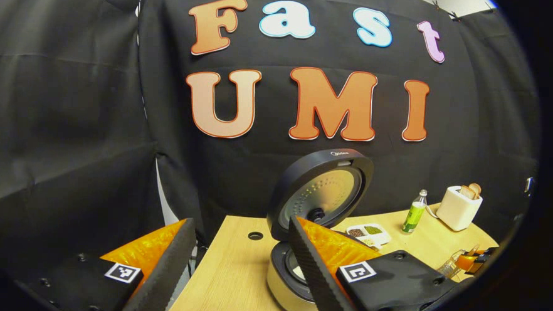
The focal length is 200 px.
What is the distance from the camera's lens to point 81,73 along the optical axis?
15.03 inches

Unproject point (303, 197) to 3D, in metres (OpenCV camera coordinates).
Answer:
(0.056, 0.098, 0.400)

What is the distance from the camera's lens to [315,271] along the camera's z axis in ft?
0.295

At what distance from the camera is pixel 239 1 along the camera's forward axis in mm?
644

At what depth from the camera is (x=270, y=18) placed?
674mm

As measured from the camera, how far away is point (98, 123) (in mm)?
505

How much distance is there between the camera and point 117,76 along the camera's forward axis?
0.584 metres

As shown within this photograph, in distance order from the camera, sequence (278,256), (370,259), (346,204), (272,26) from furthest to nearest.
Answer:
(272,26) > (346,204) > (278,256) > (370,259)

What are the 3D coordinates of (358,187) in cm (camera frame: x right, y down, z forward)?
(19.7, 8.8, 44.3)

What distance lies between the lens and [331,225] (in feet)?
1.583

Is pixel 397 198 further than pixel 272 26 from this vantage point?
Yes

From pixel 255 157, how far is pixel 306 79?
431mm

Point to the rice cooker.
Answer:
(291,286)

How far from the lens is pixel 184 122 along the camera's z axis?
887mm

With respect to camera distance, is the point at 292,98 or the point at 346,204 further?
the point at 292,98

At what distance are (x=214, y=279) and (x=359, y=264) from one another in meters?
0.563

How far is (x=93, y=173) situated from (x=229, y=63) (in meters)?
0.734

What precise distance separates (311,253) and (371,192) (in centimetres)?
90.0
